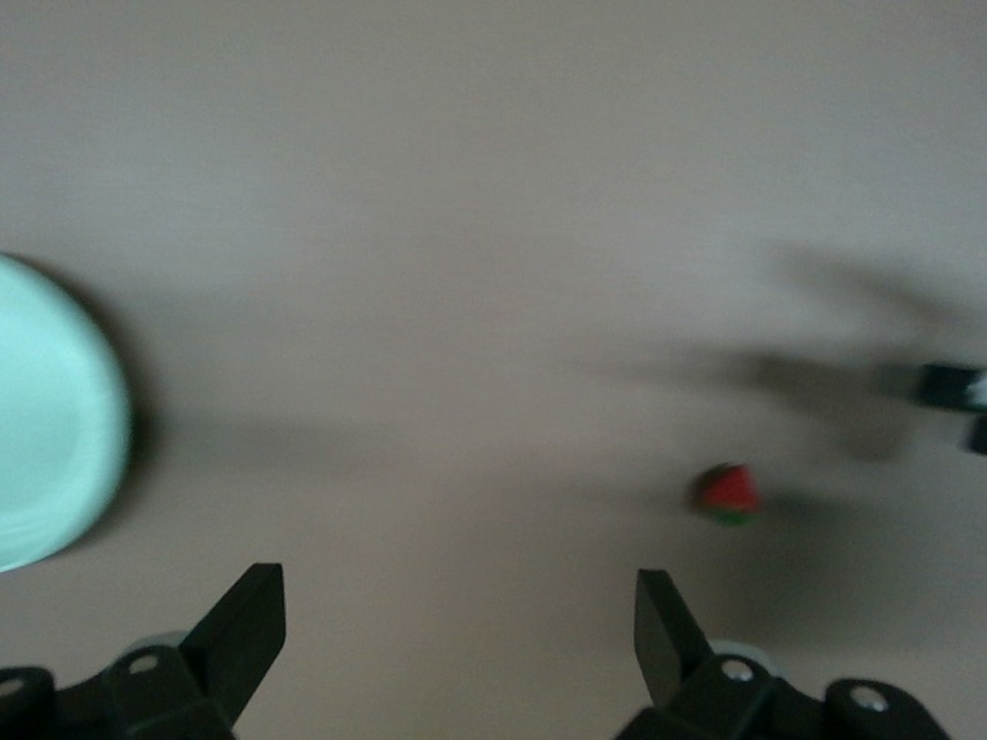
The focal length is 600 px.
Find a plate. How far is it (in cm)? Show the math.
Pixel: (64, 389)
Edges: (64, 293), (64, 546)
Apparent size = 546 - 293 = 253 px
True size ~ 15.1 cm
Distance from the camera = focal length * true size / apparent size = 600 * 15.1 / 253 = 35.8 cm
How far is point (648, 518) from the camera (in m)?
0.394
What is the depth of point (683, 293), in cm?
37.5
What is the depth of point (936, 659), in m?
0.413
